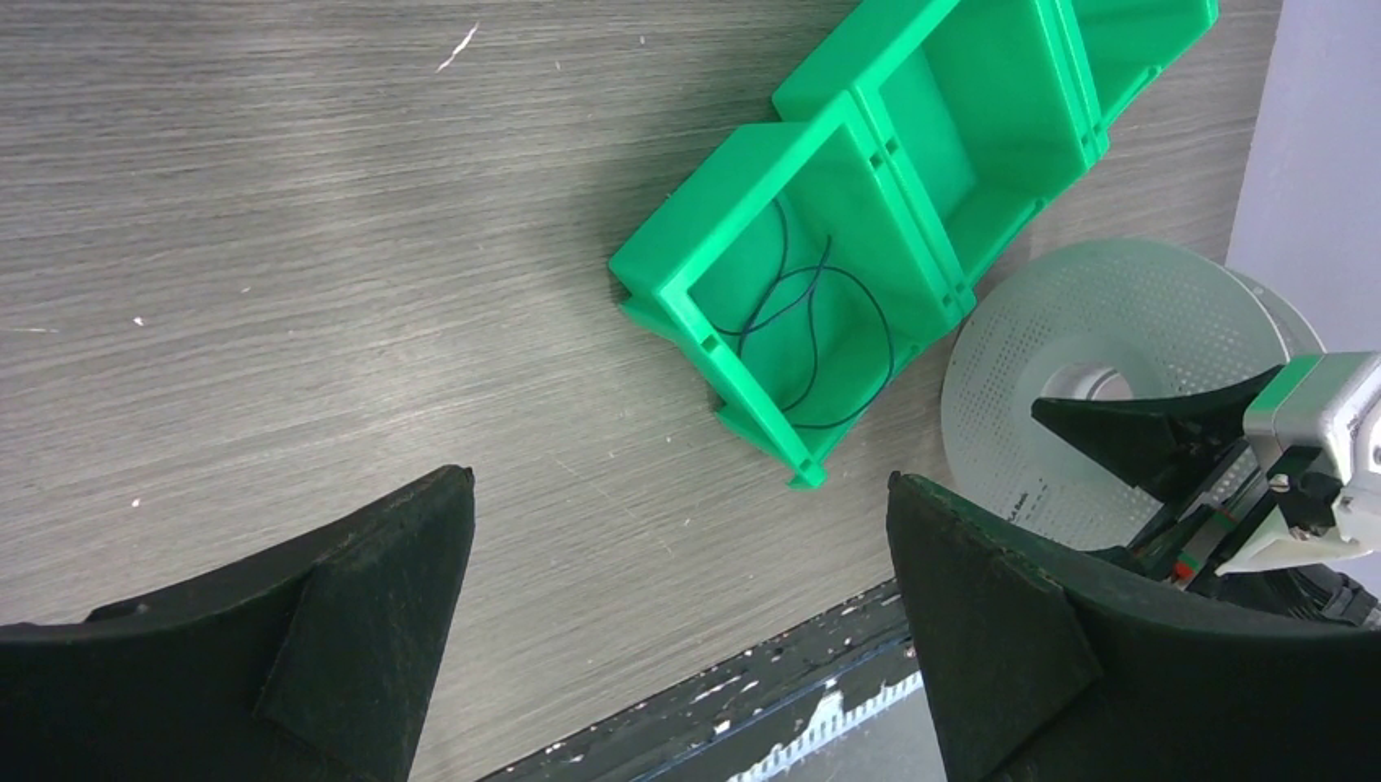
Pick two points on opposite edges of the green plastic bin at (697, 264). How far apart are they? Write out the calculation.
Physical size ≈ 12.2 cm
Opposite edges: (708, 378), (897, 184)
Size in pixels = √((897 − 708)² + (378 − 184)²) = 271 px
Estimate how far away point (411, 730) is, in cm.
11.6
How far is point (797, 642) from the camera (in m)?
0.503
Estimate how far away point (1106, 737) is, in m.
0.071
